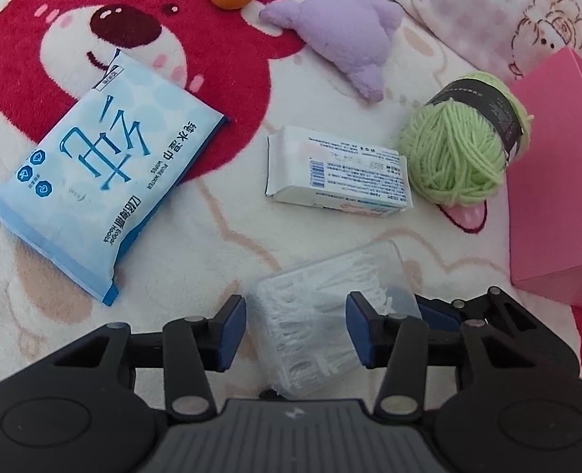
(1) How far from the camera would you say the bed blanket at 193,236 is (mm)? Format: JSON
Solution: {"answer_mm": 171}
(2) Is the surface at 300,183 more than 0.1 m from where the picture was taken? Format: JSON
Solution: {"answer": true}
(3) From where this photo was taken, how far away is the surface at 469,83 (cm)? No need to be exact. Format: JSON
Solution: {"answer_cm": 21}
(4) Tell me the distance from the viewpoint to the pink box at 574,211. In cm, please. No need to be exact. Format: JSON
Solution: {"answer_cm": 19}
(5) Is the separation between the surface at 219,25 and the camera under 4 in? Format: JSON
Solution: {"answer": false}
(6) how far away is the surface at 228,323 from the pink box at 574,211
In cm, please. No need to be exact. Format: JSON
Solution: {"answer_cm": 24}
